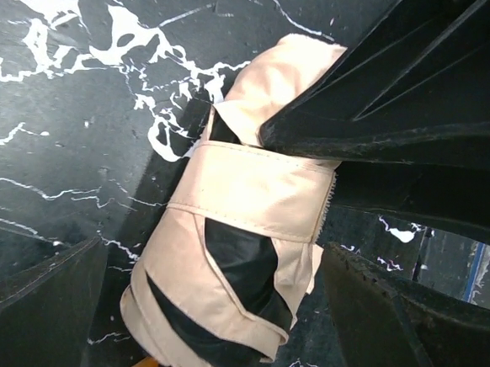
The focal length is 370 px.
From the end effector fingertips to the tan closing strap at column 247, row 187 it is 3 centimeters.
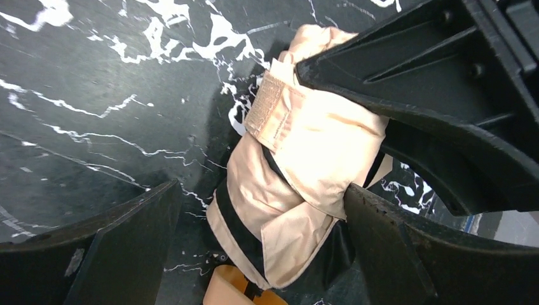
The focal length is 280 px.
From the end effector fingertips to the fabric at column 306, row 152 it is 4 centimeters.
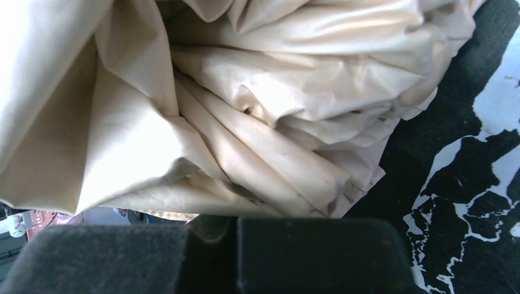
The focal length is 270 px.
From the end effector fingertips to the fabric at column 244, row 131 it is 8 centimeters.
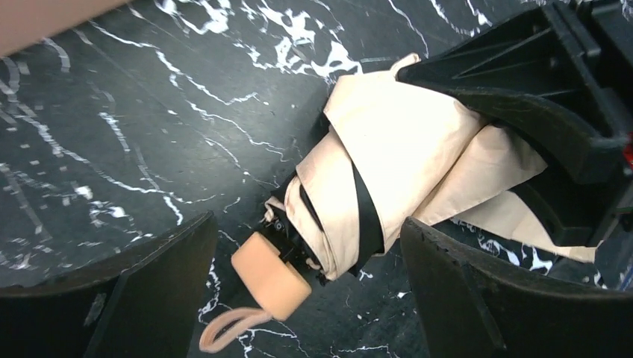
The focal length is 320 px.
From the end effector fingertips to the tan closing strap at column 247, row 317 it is 7 centimeters.
